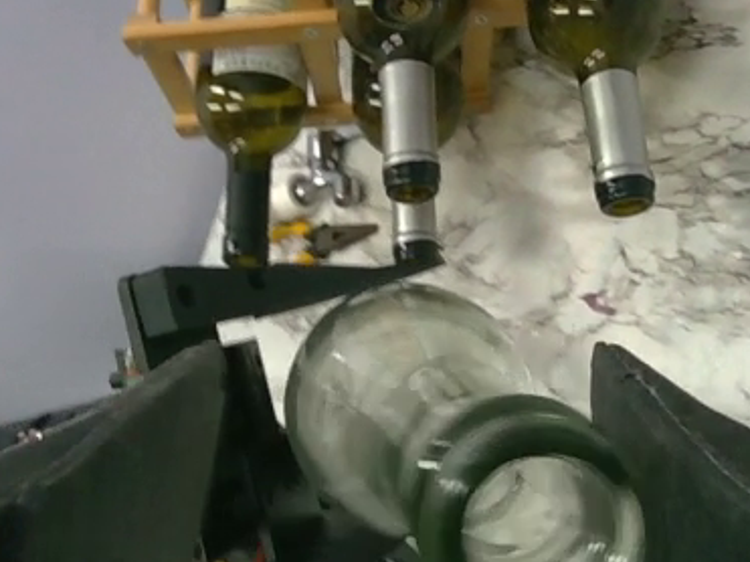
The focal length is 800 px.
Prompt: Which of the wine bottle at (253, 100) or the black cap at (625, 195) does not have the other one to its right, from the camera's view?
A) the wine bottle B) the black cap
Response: B) the black cap

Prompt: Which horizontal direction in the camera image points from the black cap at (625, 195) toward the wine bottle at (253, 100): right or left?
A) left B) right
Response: A) left

